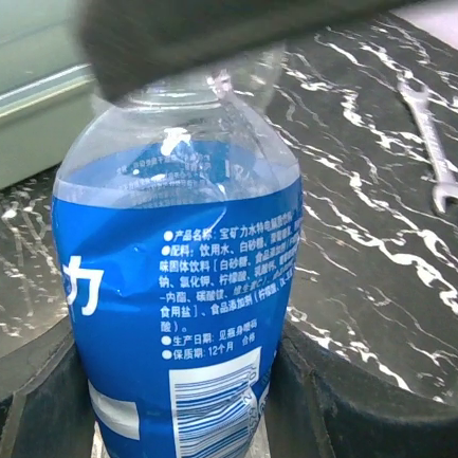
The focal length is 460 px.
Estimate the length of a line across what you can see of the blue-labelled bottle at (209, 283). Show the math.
Real span: about 4.9 cm
Edges: (69, 312), (294, 267)
Span in the image = sqrt((294 - 69)^2 + (312 - 267)^2) = 229 px
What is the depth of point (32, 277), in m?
0.43
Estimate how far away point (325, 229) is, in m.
0.48
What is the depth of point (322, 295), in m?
0.44
